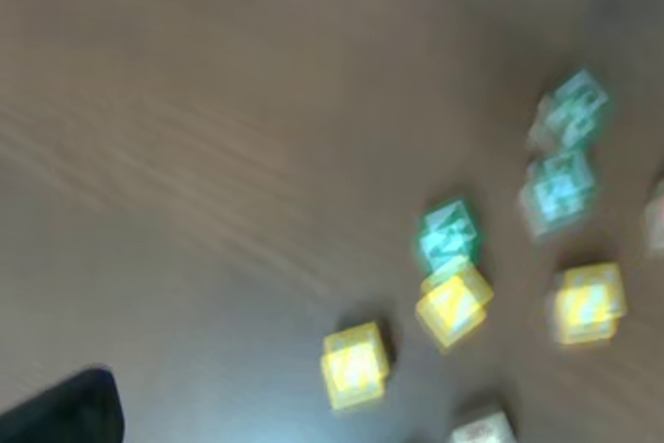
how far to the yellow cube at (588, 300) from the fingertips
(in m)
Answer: Approximately 0.259m.
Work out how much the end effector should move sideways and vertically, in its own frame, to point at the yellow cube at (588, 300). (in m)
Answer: Right 0.099m, down 0.129m.
